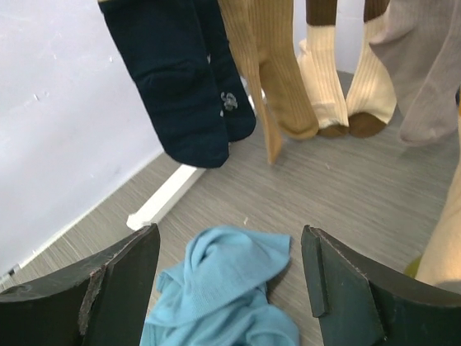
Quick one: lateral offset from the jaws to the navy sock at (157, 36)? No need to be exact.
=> left by 7 cm
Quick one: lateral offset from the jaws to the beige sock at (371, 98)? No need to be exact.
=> right by 20 cm
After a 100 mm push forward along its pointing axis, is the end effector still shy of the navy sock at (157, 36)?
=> yes
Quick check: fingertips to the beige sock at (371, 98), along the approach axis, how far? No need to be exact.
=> 33 cm
